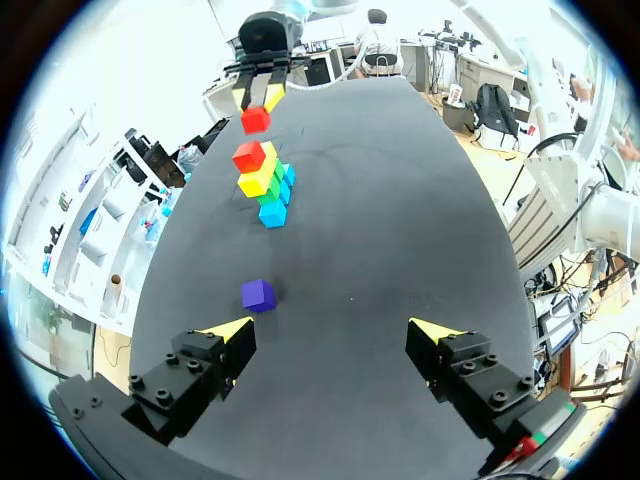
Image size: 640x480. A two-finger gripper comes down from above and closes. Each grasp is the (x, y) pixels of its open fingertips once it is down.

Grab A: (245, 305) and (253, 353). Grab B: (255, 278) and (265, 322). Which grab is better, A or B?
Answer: B

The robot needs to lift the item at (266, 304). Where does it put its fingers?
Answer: [[257, 276], [265, 323]]

